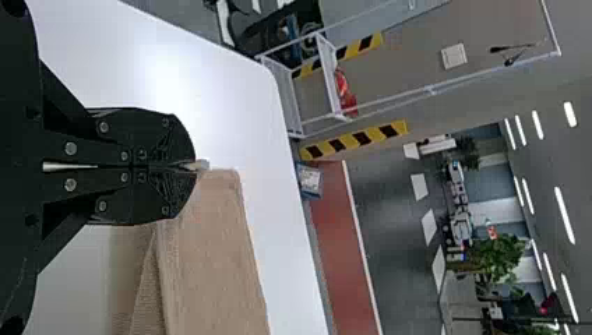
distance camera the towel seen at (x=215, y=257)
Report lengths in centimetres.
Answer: 36.2 cm.
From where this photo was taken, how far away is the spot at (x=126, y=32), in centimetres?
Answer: 34.2 cm.
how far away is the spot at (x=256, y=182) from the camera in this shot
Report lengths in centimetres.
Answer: 47.3 cm.
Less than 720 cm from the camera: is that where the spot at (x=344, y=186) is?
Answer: Yep.
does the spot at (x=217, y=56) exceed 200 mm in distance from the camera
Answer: Yep.
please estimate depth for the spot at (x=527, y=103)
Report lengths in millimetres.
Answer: 1879 mm.
